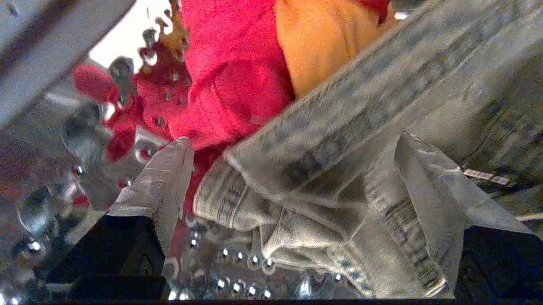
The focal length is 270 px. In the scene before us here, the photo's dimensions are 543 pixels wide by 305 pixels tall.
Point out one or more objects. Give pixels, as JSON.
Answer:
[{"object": "pale checked garment", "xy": [339, 170]}]

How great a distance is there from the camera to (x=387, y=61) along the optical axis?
0.099 m
